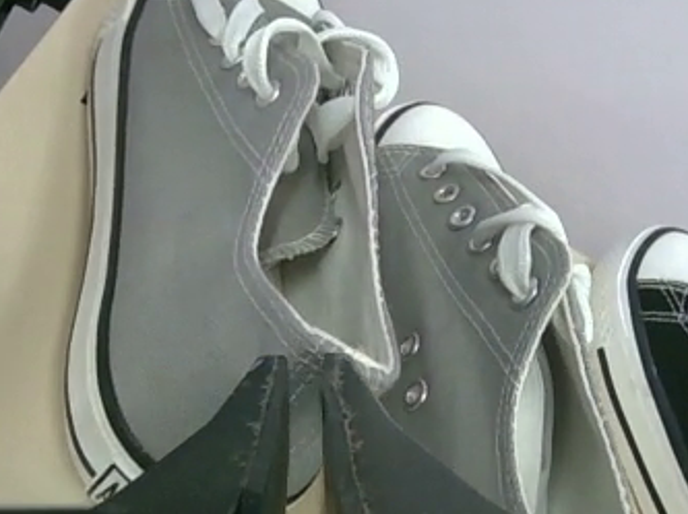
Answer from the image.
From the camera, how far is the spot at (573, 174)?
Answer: 50.9 cm, roughly.
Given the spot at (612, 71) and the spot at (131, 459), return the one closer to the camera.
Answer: The spot at (131, 459), I think.
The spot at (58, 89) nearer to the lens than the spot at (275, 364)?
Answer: no
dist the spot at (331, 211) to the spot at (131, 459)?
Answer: The distance is about 8.5 cm.
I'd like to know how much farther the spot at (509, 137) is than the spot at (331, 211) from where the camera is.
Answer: Close to 28.3 cm.
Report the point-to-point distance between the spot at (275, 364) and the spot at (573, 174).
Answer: Estimated: 40.8 cm.
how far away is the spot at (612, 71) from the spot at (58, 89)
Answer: roughly 32.0 cm
